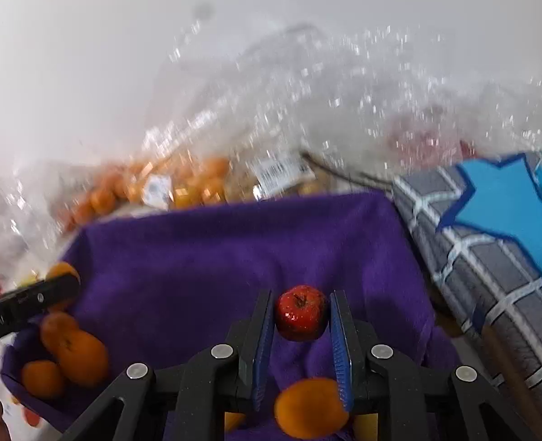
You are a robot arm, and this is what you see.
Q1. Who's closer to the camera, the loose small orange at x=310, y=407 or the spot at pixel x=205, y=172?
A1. The loose small orange at x=310, y=407.

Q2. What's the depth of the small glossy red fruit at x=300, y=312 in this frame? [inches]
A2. Around 4.3 in.

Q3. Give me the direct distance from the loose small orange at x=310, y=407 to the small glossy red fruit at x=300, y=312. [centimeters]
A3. Around 4.6 cm.

